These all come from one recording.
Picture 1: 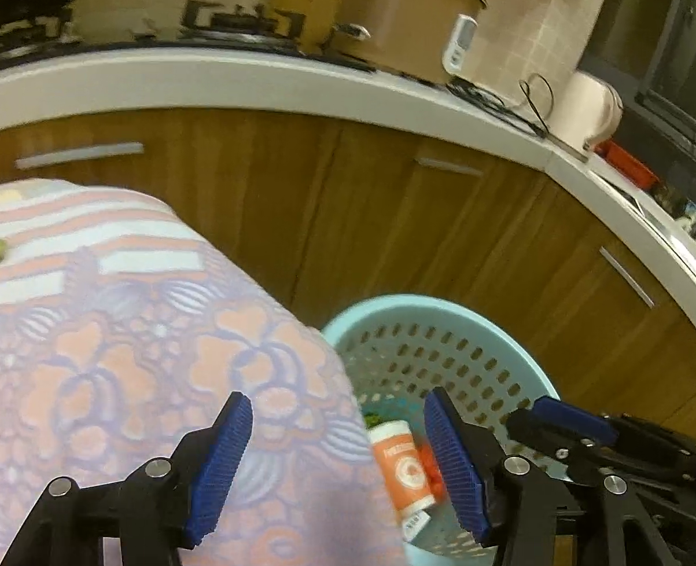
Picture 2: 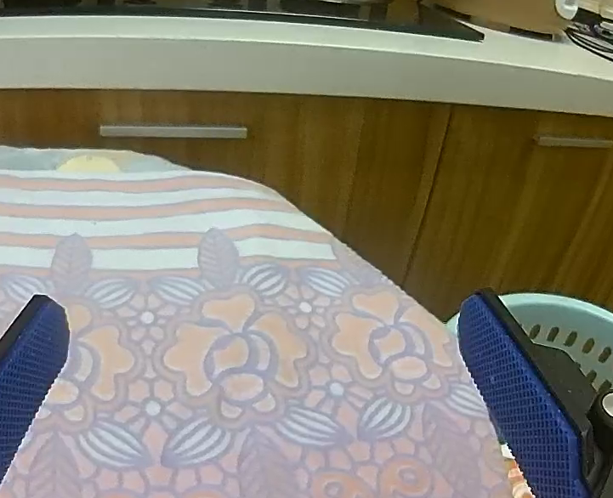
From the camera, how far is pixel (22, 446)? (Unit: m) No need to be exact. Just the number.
0.22
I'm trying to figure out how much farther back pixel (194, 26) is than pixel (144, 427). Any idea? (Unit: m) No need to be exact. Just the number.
0.21
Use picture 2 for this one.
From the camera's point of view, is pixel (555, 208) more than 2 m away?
No
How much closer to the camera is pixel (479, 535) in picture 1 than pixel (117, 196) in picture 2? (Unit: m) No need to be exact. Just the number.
0.33
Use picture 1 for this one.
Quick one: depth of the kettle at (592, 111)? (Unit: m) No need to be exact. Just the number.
0.69
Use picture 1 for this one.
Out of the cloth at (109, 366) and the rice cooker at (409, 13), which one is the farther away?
rice cooker
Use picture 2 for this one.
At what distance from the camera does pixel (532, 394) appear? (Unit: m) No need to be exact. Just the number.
0.09
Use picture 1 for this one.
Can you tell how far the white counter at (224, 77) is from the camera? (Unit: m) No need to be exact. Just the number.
0.29
